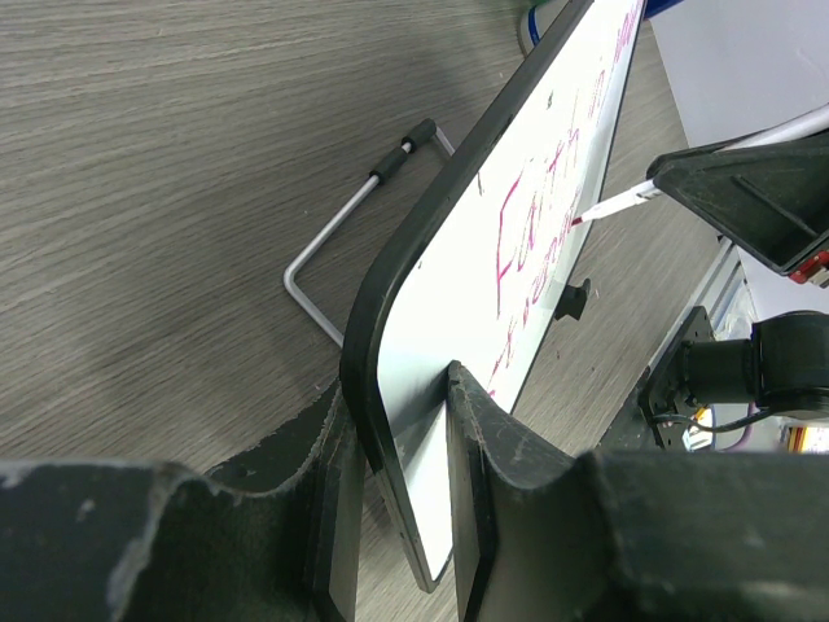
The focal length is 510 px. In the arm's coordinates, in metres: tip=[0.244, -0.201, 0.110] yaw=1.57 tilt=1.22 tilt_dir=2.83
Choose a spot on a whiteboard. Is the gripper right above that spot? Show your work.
Whiteboard: at (464, 285)
Spot straight below the gripper: (261, 394)
Error right in the image: about 0.000 m
Error up in the image: about 0.022 m
Image right, in the arm's axes = (cos(yaw), sin(yaw)) = (cos(1.57), sin(1.57)) = (0.001, 1.000)
Image up, in the arm's axes = (-sin(yaw), cos(yaw)) = (-1.000, 0.001)
Move = error right * image right + error up * image up = 0.000 * (0.001, 1.000) + 0.022 * (-1.000, 0.001) = (-0.022, 0.000) m
Target = tip + move = (0.244, -0.201) + (-0.022, 0.000) = (0.222, -0.201) m
Distance to move = sqrt((-0.022)^2 + 0.000^2) = 0.022 m
Lined up (within 0.02 m)? 0.022 >= 0.02, so no
